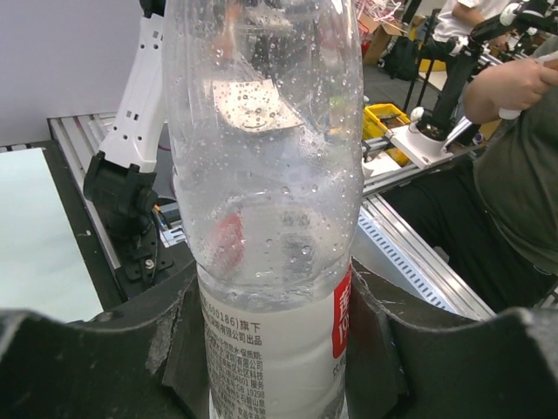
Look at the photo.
Prompt: I need the actual distance from the bottle near (261, 175) to the spot at (172, 190), not the on-screen one. Measure in centimeters.
Response: 60.2

Prompt: The bottle near (261, 175) or the spot at (425, 117), farther from camera?
Response: spot at (425, 117)

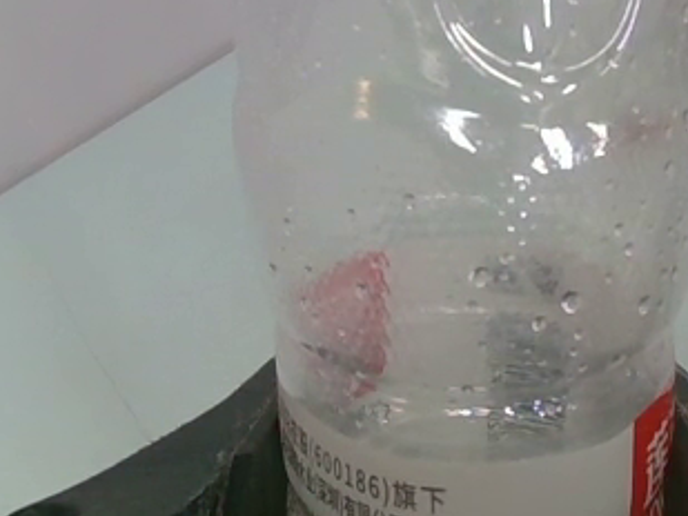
Prompt: I need the actual distance from the spot at (179, 383) to the spot at (3, 448), not the on-screen one. Measure in centimeters.
Response: 11.6

Prompt: The spot at (257, 463) or the spot at (3, 448), farther from camera?
Response: spot at (3, 448)

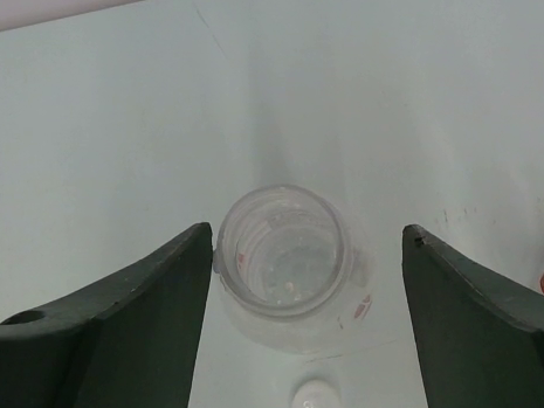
Prompt: I need the actual distance from the white cap near (315, 406) to the spot at (366, 386), not the on-screen one. Measure in centimeters.
Response: 3.6

Prompt: The white cap near (315, 406) or the spot at (174, 130), farther from camera?
Response: spot at (174, 130)

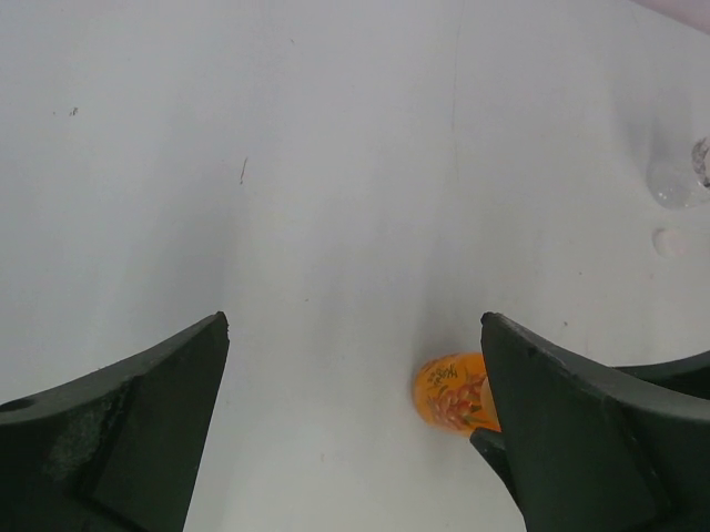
Prompt: I need the actual distance from the bottle near (449, 399) to the spot at (408, 58), not the on-screen one. Measure in centimeters.
Response: 34.6

Prompt: The spot at (538, 258) or the bottle near (449, 399), farther from camera?
Response: spot at (538, 258)

